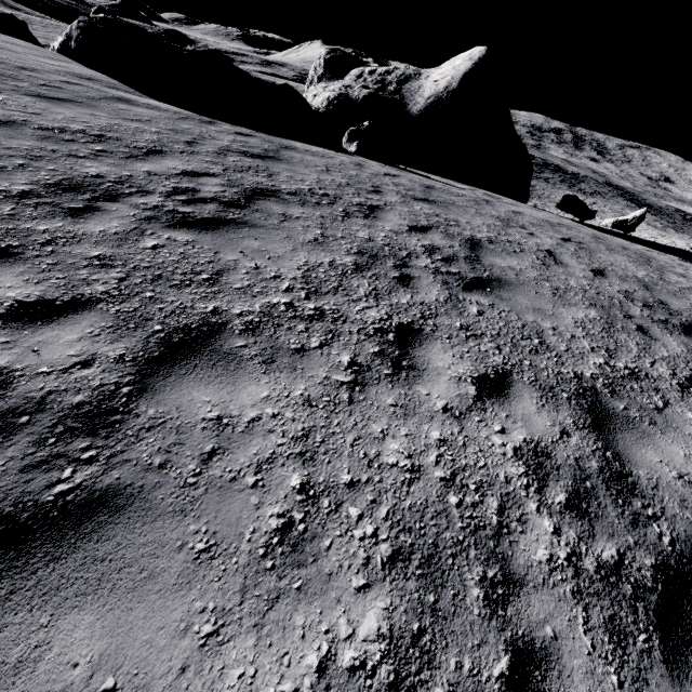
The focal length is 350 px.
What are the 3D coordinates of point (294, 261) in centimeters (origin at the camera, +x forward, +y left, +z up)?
(452, 67, 111)

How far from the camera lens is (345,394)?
296cm

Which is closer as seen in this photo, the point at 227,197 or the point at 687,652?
the point at 687,652

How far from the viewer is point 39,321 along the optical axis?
2754mm

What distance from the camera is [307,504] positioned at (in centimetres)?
218

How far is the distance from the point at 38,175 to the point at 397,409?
18.1 ft

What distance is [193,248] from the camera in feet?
13.6

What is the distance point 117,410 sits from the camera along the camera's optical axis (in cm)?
235

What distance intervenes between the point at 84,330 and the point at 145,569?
6.49 ft

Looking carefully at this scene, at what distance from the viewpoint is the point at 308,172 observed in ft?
25.9

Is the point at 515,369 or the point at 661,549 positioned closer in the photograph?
the point at 661,549

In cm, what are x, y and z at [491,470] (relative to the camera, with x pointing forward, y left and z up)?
(272, -114, -98)

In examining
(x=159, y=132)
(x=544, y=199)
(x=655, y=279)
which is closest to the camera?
(x=159, y=132)

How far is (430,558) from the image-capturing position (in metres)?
2.11

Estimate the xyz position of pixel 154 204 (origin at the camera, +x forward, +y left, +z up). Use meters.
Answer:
(4.75, 2.63, 1.94)

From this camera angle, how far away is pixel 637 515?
8.97 feet

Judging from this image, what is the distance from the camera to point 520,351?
417cm

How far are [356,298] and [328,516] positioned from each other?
103 inches

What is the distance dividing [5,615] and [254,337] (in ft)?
7.28

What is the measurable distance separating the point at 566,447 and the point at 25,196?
6.46 meters

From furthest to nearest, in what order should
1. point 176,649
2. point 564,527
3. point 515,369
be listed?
point 515,369 → point 564,527 → point 176,649

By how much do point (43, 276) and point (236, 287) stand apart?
1.68 m

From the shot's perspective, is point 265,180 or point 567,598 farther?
point 265,180
